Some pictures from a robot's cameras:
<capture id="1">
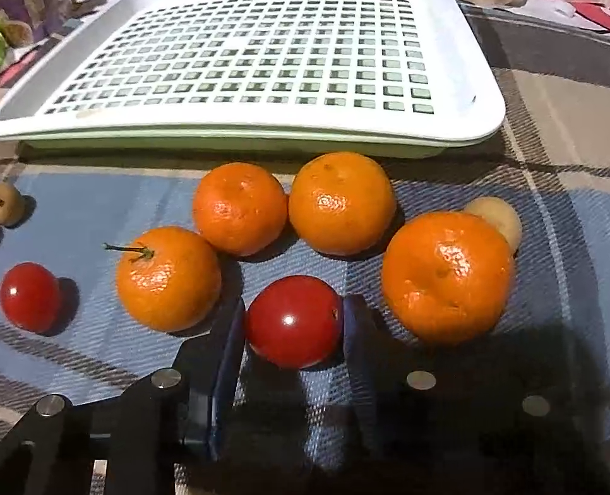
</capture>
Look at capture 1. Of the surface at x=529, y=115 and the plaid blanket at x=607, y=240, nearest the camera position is the plaid blanket at x=607, y=240.
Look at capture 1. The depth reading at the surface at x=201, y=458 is seven centimetres.
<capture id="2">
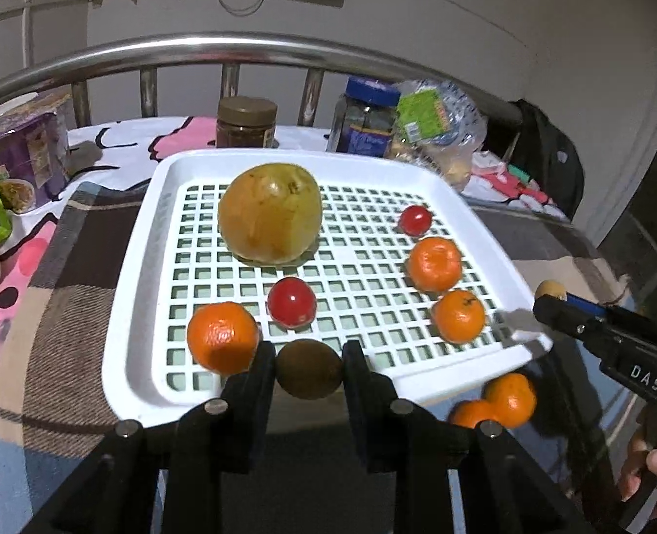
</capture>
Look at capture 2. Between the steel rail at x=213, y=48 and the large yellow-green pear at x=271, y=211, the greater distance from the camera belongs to the steel rail.
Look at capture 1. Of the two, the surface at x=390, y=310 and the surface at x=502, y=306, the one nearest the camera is the surface at x=502, y=306.
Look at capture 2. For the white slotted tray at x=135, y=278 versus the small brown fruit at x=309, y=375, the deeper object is the white slotted tray.
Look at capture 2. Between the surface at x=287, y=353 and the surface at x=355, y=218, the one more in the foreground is the surface at x=287, y=353.
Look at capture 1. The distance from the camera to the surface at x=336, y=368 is thirteen centimetres.
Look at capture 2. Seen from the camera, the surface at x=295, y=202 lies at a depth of seventeen centimetres.
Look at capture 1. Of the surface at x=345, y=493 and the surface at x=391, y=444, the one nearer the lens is the surface at x=391, y=444.
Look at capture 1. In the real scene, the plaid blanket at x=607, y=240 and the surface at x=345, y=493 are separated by sixteen centimetres, point to point.
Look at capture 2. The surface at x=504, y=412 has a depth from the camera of sixteen centimetres.
